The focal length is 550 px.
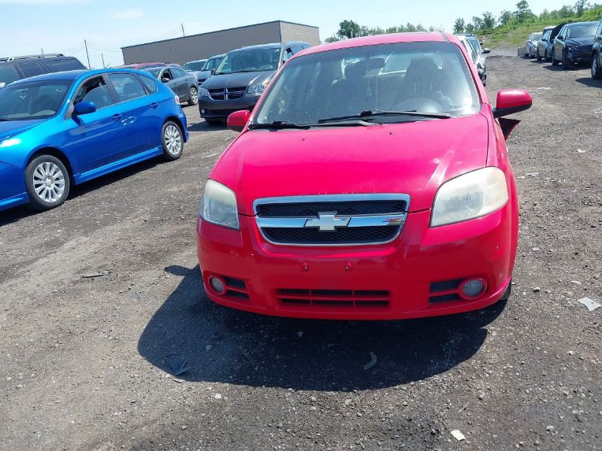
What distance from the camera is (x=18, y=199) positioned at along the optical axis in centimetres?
690

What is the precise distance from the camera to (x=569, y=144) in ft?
26.2

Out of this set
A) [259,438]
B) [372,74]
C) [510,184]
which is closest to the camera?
[259,438]

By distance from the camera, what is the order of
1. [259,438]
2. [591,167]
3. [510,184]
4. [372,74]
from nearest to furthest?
[259,438], [510,184], [372,74], [591,167]

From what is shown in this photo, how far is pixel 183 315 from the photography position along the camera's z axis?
3964 millimetres

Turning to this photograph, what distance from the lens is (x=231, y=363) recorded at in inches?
130

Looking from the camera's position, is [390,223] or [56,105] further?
[56,105]

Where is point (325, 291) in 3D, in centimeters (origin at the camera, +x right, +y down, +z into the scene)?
(14, 37, 308)

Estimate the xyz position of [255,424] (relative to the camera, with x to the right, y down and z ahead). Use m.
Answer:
(-0.23, 0.99, 2.75)

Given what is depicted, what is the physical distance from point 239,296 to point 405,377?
1.07 m

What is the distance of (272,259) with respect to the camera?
10.1 feet

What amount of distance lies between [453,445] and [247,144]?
2304 mm

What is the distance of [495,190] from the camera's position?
3087 millimetres

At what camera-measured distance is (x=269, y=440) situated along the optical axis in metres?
2.64

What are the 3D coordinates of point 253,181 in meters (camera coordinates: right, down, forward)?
(-0.28, -0.26, 3.29)

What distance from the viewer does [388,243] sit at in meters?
2.92

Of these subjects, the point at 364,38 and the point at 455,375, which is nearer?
the point at 455,375

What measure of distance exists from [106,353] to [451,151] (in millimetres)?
2507

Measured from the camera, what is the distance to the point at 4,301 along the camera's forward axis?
180 inches

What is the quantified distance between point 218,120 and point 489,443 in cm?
1206

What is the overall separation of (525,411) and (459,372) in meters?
0.42

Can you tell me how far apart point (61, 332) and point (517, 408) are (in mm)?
3035
